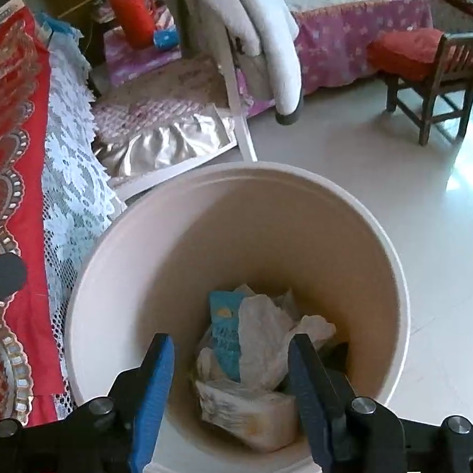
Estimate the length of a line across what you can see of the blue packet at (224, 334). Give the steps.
Real size ≈ 9.8 cm
Edge pixels: (222, 369), (227, 291)
Size in the image = √((227 - 222)² + (369 - 291)²) = 78 px
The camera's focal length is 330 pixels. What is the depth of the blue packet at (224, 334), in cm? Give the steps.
Distance = focal length × real size / size in the image = 330 × 9.8 / 78 = 41.5 cm
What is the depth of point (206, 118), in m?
0.742
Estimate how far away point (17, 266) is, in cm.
13.5
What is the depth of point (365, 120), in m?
1.206
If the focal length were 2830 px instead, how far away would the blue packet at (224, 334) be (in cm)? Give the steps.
Distance = focal length × real size / size in the image = 2830 × 9.8 / 78 = 355.6 cm
